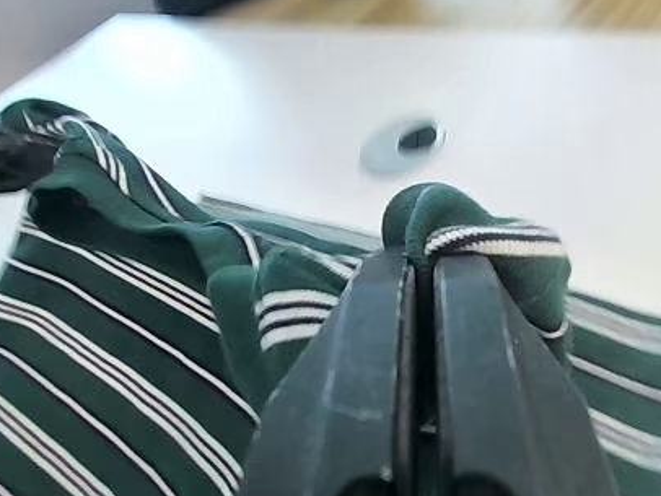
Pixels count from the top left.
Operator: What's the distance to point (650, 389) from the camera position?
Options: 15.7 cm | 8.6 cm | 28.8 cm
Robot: 15.7 cm
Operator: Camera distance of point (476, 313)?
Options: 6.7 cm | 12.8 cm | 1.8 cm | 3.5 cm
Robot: 6.7 cm
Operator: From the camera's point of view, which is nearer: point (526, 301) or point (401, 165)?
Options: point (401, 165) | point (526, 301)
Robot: point (526, 301)
